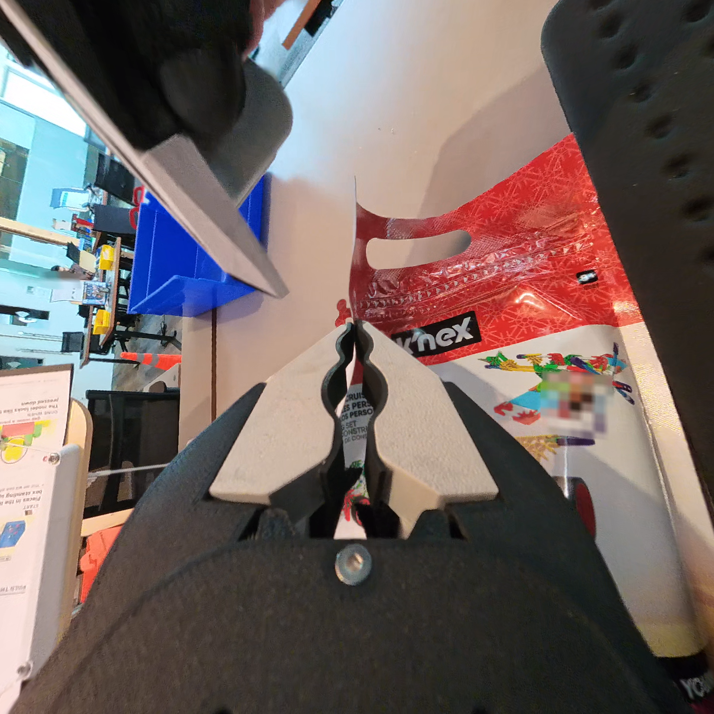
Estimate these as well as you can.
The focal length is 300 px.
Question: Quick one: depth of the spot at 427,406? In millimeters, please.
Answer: roughly 86 mm

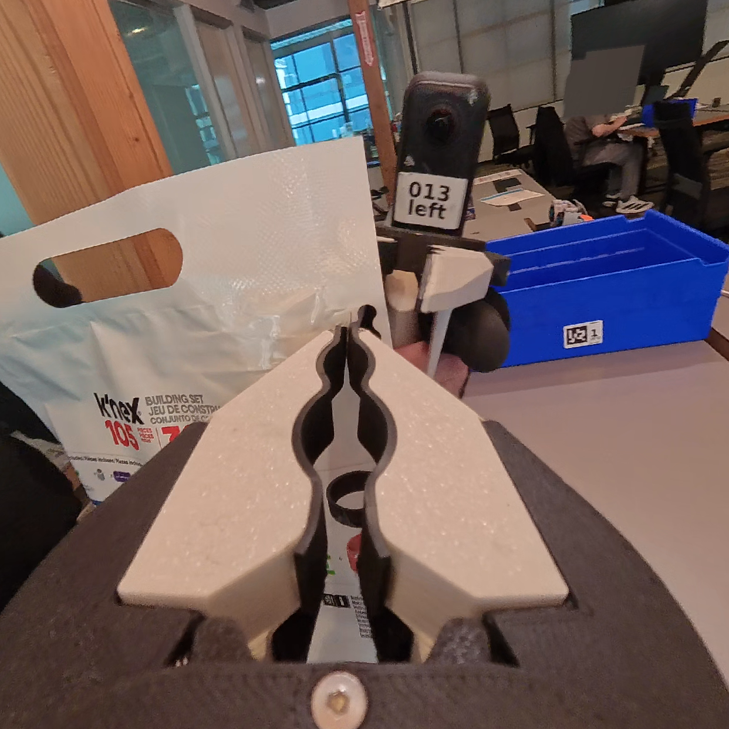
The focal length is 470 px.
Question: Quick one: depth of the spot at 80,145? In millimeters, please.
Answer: roughly 653 mm

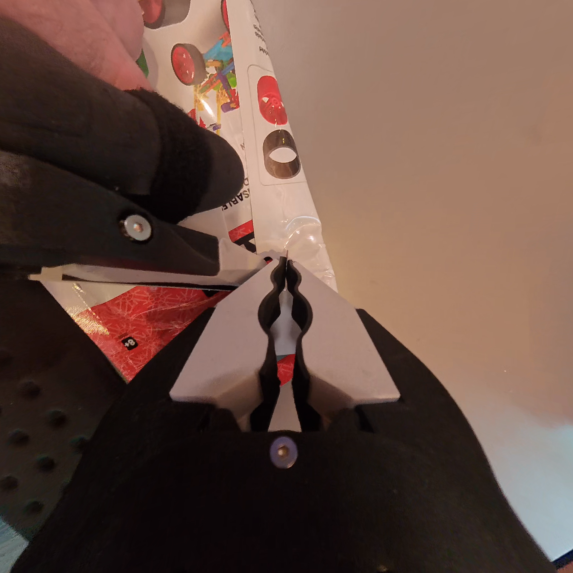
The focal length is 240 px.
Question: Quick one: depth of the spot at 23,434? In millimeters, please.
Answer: roughly 136 mm

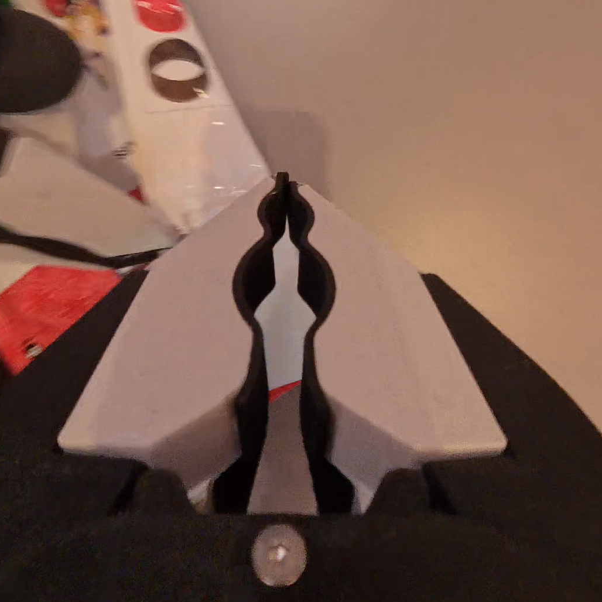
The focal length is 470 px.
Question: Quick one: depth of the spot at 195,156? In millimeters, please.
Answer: roughly 165 mm

